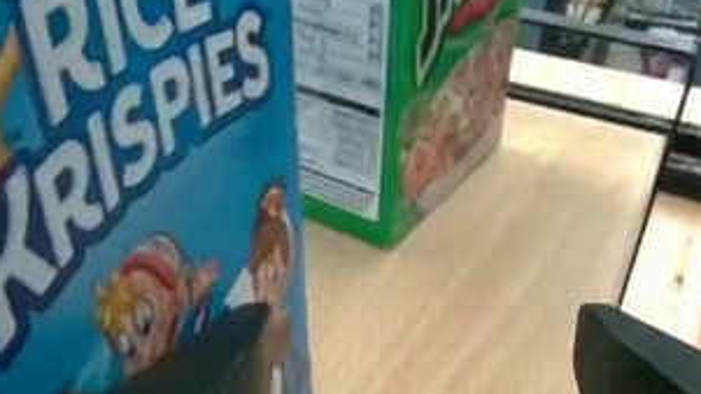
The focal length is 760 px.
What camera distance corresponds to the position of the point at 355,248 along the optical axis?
0.198 m

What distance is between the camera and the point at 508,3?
210mm

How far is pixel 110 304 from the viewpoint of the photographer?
0.071 meters

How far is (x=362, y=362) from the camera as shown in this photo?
164 mm

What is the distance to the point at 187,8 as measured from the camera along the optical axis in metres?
0.074

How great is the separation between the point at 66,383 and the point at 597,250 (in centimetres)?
16.0

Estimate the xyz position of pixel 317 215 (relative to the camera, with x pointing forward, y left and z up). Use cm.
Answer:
(20.4, 0.9, -0.5)

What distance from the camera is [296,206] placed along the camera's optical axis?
0.114 meters

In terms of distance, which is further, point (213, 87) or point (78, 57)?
point (213, 87)

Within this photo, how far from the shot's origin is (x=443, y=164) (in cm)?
20.7

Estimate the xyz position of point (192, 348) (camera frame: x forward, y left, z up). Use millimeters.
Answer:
(87, 18, -17)

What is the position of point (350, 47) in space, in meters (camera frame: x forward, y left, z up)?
(0.171, 0.000, 0.034)

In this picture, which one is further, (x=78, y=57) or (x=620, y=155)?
(x=620, y=155)

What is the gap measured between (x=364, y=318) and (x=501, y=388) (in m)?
0.035

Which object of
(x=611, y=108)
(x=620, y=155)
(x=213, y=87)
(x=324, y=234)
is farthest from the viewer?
(x=611, y=108)

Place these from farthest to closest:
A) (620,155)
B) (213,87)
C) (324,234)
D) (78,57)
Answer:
(620,155)
(324,234)
(213,87)
(78,57)

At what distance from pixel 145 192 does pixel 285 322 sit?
52 mm

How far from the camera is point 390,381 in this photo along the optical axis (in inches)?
6.28

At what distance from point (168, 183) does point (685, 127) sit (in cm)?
53.6

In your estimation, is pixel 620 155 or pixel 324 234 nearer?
pixel 324 234

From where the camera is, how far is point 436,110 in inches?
7.53

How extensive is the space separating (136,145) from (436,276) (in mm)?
129

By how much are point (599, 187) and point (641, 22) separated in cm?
239.2
